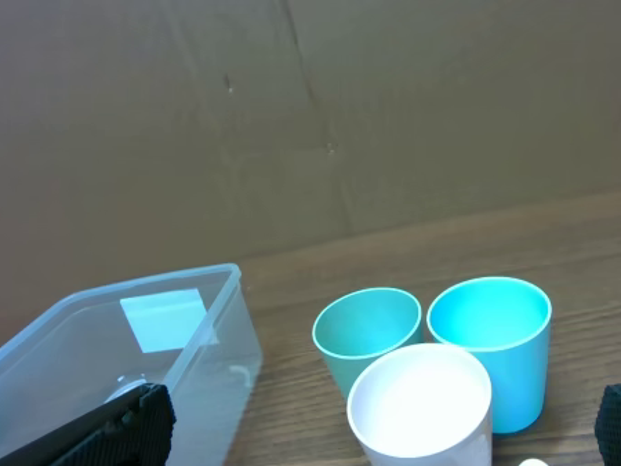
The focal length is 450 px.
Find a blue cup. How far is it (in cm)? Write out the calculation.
Pixel: (490, 312)
Opposite edges: (467, 281), (543, 400)
Apparent size = √((543 − 467)² + (400 − 281)²) = 141 px
Physical size ≈ 9.1 cm
Distance = focal length × physical size / apparent size = 450 × 9.1 / 141 = 29.0 cm
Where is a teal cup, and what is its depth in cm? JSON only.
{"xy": [369, 323], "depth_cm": 33.8}
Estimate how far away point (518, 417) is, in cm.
28.4
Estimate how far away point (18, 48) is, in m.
0.546
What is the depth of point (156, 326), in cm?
42.6
